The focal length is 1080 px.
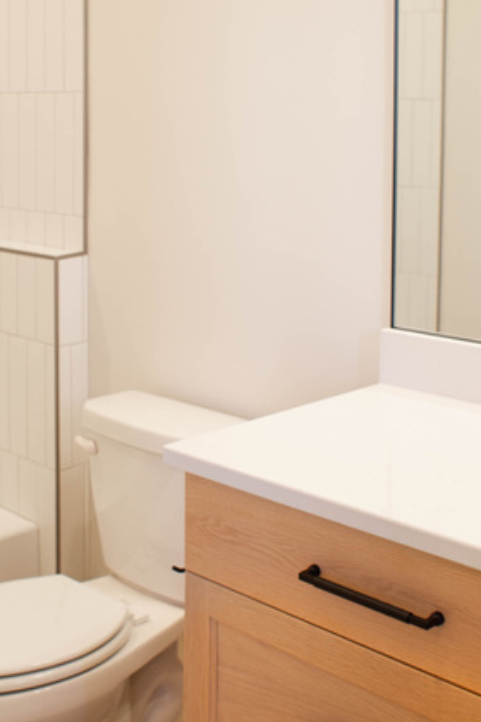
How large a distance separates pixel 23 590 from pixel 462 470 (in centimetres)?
94

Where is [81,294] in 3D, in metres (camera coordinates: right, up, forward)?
(-0.36, 0.15, 2.43)

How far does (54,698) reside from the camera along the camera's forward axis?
1.75m

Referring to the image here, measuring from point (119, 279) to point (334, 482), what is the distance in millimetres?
1147

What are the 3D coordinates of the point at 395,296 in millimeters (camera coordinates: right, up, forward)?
(264, 111, 1853)

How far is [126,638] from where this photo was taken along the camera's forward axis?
189 centimetres

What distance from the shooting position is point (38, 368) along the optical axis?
2.44 meters

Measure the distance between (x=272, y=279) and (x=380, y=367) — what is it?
310mm

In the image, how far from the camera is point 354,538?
1.28 meters

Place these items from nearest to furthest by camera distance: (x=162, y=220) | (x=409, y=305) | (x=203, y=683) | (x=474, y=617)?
(x=474, y=617) < (x=203, y=683) < (x=409, y=305) < (x=162, y=220)

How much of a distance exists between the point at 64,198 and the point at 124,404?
1.84 feet

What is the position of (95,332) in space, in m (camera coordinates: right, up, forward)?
(-0.33, 0.06, 2.45)

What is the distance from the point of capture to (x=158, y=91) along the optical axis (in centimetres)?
221

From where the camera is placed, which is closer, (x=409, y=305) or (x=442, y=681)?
(x=442, y=681)

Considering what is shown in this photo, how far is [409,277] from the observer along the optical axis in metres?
1.83

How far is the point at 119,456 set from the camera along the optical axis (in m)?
2.10

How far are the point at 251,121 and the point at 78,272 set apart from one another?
1.96 ft

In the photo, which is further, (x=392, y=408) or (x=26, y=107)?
(x=26, y=107)

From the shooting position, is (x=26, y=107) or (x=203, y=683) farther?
(x=26, y=107)

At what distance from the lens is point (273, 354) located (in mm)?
2086

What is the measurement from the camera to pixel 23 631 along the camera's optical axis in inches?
72.3

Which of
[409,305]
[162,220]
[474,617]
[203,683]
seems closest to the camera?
[474,617]

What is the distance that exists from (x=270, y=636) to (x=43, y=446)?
3.87ft
